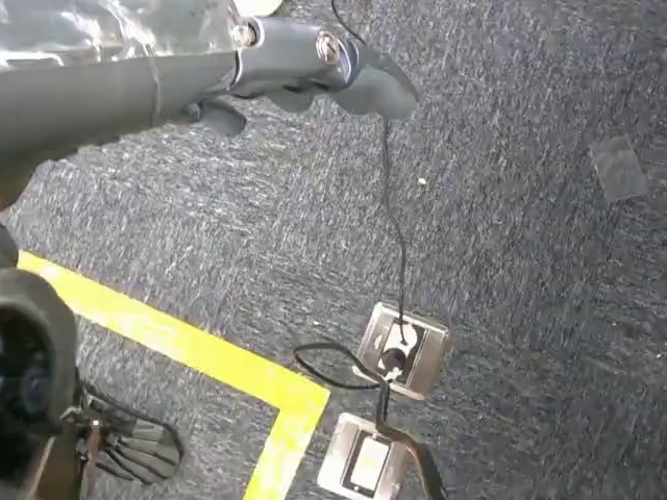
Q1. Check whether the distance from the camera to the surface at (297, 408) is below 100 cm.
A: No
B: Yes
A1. B

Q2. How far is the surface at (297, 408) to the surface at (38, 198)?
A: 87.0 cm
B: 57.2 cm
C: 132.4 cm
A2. B

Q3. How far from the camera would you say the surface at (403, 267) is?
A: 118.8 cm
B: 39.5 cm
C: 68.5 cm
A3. C

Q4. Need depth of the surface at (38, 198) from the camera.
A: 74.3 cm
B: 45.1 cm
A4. A

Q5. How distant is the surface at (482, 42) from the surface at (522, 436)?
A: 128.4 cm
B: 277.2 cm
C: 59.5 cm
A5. C

